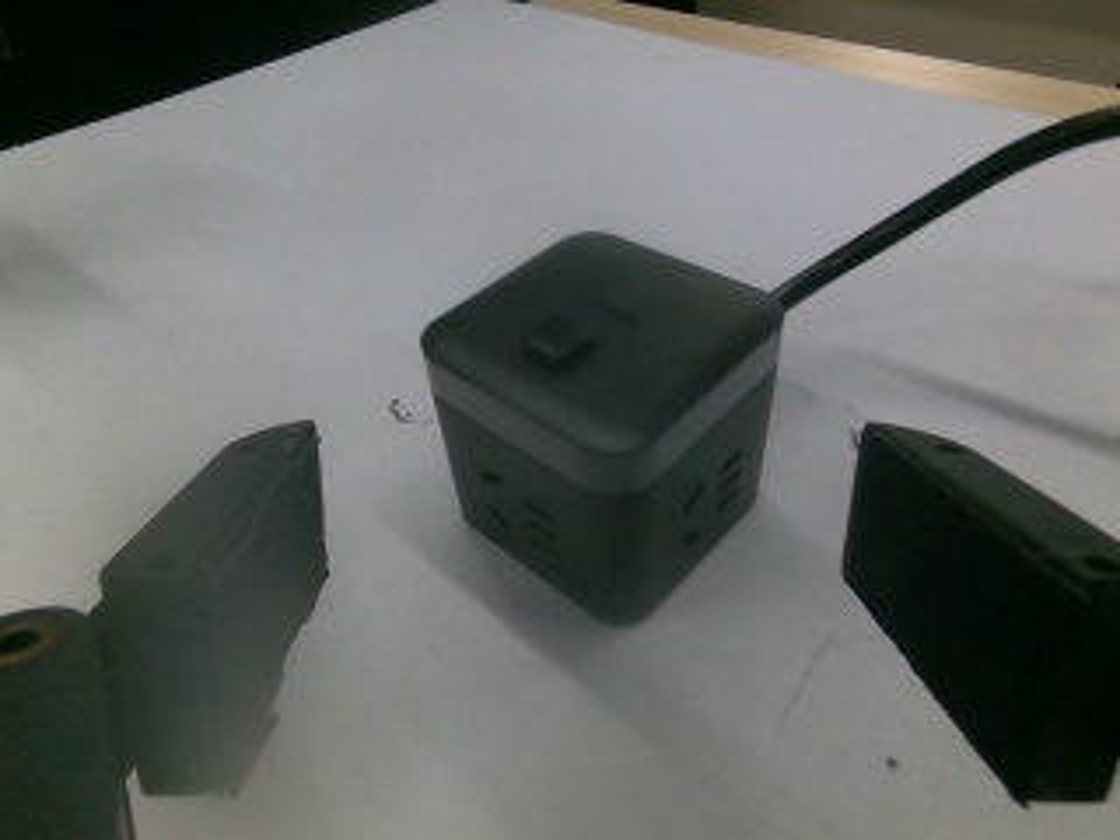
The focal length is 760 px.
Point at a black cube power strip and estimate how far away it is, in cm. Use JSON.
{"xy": [603, 358], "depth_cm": 14.9}
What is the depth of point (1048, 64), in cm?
116.8
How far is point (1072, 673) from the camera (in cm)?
6.6
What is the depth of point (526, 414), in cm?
14.3
